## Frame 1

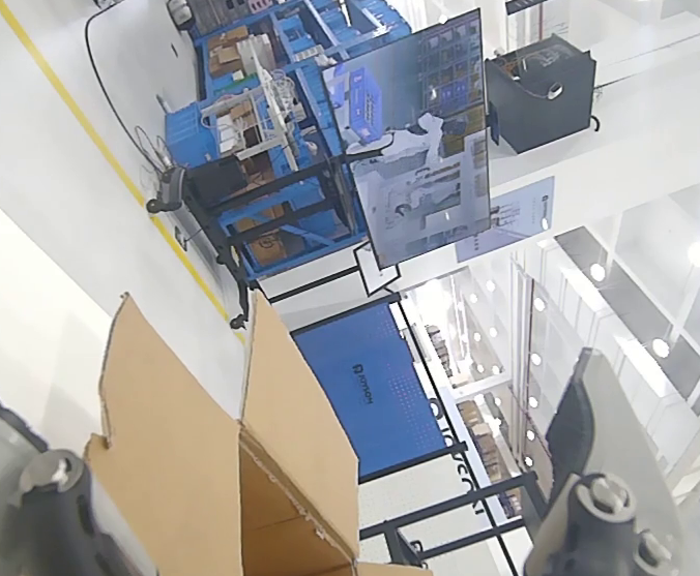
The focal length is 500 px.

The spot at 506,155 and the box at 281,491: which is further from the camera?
The spot at 506,155.
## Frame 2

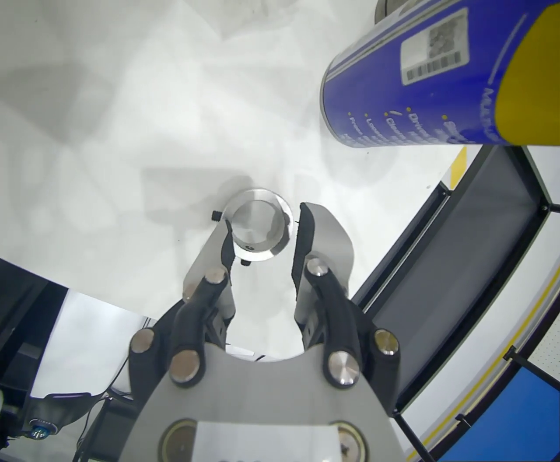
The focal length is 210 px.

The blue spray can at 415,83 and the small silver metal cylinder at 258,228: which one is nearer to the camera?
The blue spray can.
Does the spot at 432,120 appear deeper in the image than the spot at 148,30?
No.
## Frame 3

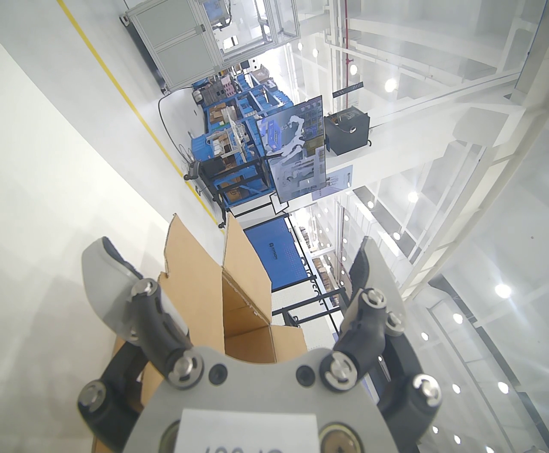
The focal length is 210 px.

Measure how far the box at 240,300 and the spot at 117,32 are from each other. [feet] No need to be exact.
Approx. 10 ft.
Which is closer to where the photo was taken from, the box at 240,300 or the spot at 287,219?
The box at 240,300.
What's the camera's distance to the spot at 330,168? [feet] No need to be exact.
Approx. 12 ft.
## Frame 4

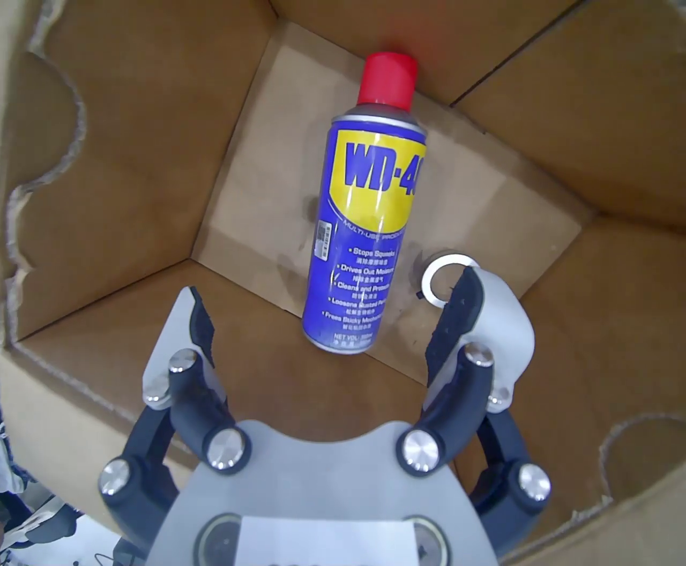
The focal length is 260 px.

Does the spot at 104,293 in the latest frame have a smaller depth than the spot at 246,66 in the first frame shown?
Yes.
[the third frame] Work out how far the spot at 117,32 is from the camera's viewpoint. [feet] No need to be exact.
Approx. 6 ft.
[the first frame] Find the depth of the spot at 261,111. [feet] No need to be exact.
Approx. 11 ft.
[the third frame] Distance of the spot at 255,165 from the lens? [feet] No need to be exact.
Approx. 10 ft.
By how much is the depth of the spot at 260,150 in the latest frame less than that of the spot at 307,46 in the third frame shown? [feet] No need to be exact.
15 ft.
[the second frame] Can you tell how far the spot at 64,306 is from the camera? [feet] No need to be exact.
Approx. 1 ft.
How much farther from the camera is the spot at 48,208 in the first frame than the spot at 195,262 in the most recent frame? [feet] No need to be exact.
5 ft.
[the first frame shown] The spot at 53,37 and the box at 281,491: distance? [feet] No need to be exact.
Approx. 8 ft.
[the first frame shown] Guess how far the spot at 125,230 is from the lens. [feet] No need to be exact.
Approx. 7 ft.
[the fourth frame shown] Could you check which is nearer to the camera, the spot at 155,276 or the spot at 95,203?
The spot at 95,203.
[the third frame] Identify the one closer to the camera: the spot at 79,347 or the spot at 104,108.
The spot at 79,347.
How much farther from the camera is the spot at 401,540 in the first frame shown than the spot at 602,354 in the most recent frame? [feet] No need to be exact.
3 ft.
